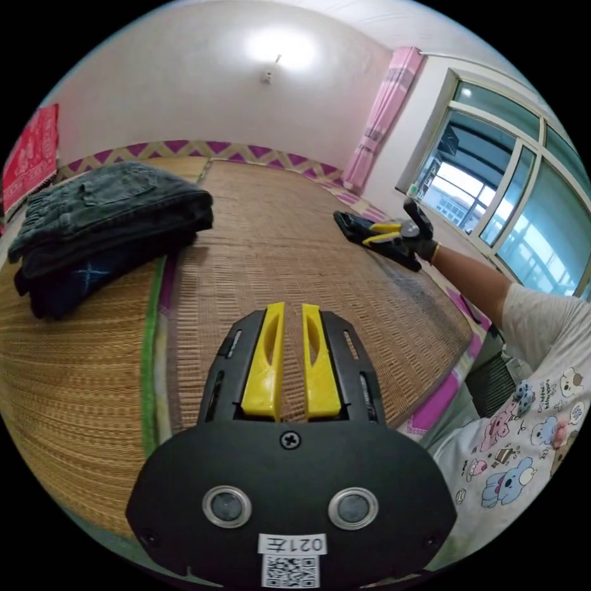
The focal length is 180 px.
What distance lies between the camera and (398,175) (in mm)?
1247

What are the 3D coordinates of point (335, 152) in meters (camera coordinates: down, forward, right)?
(-1.484, 1.487, 0.404)

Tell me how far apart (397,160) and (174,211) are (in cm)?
184.3

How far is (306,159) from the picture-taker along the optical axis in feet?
4.930

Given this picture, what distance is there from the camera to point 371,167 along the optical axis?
1.449 meters

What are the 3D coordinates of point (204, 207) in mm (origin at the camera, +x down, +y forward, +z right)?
(-167, 291, -170)

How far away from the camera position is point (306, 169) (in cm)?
158.6

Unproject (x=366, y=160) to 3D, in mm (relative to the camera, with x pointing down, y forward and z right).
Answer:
(-1326, 1384, 683)

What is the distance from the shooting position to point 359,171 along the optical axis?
4.834ft

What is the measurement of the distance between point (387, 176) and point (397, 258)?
1337 millimetres

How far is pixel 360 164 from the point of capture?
1421 mm

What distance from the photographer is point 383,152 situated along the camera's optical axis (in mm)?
1289

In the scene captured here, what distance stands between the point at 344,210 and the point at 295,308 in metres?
0.802

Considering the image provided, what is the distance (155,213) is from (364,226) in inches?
23.39

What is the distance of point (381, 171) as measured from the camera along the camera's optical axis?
137.2cm

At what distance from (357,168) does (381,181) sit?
0.269 metres

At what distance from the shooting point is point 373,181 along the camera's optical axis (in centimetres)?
148.1
